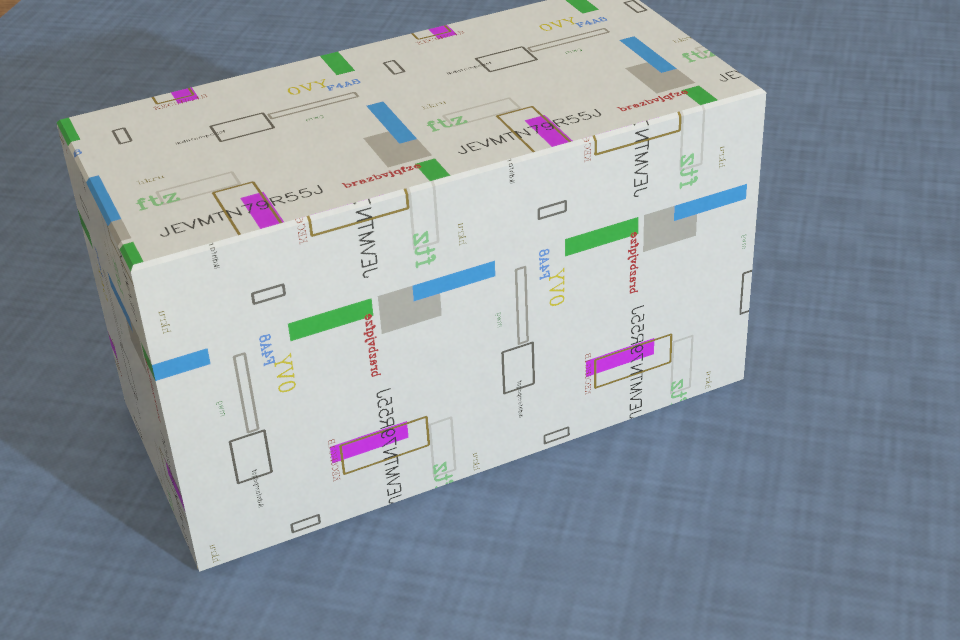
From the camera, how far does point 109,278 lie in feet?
0.980

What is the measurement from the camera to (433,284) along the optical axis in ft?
0.956

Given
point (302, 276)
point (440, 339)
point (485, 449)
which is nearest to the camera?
point (302, 276)

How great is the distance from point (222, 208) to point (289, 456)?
55mm

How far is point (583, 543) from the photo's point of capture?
0.308 m

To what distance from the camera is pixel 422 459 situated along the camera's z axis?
31.6 centimetres

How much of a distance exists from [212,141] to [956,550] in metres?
0.173

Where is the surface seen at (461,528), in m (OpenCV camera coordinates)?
(-0.004, 0.045, 0.313)

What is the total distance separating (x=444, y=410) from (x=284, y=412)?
37mm

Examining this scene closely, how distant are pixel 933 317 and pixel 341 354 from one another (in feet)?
0.521

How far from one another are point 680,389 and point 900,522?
0.059m

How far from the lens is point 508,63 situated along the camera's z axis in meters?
0.316

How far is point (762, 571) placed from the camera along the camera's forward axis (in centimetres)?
29.9

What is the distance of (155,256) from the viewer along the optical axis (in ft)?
0.861

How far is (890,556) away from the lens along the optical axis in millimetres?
301

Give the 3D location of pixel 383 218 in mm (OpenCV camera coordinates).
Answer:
(-18, -19, 278)

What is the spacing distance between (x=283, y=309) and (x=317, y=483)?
0.150 feet

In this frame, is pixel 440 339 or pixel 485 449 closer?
pixel 440 339

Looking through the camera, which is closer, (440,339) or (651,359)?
(440,339)

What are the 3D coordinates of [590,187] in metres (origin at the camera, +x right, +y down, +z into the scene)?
(0.022, -0.027, 0.296)

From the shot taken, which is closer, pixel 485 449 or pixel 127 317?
pixel 127 317

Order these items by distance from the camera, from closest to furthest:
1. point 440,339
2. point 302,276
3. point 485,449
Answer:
point 302,276
point 440,339
point 485,449

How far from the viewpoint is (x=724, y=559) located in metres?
0.303
